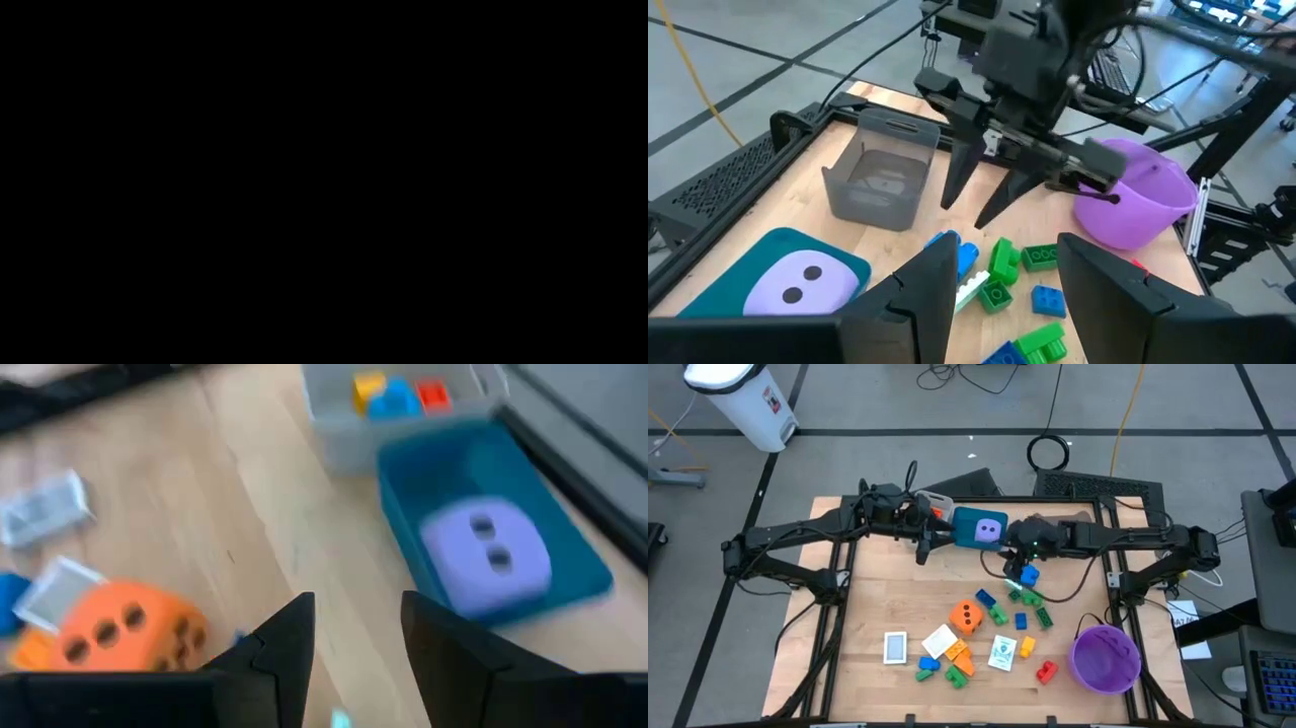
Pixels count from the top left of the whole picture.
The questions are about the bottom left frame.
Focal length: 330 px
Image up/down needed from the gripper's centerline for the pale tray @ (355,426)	Up.
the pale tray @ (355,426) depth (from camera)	30.1 cm.
